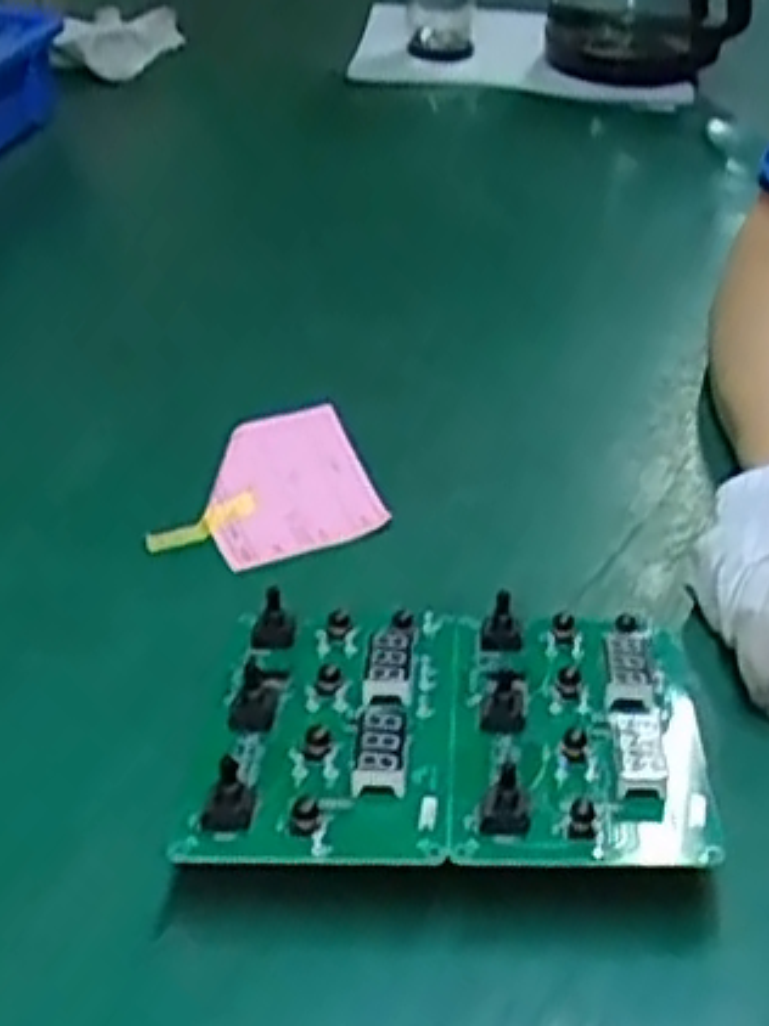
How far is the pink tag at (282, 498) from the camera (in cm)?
69.2
